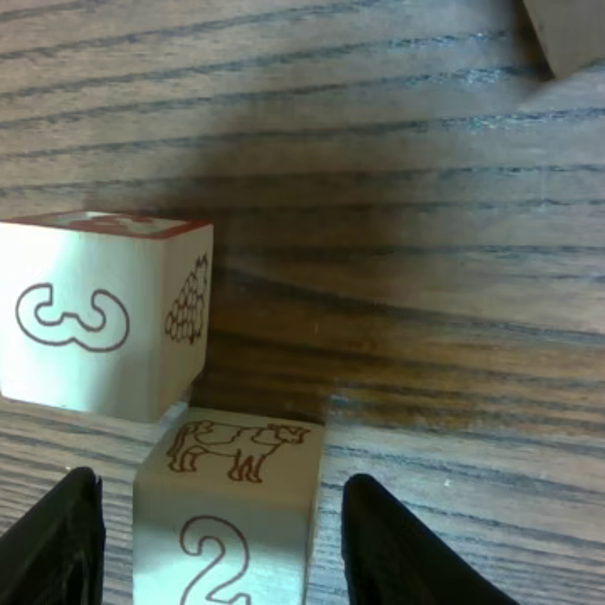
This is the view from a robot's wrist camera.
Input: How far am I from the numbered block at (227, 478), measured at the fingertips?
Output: About 0.005 m.
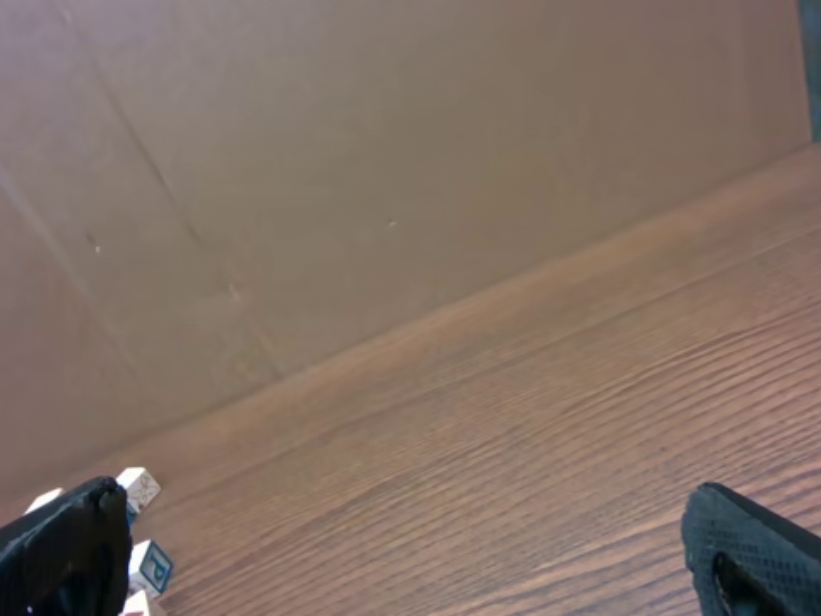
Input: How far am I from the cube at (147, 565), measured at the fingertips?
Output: About 0.396 m.
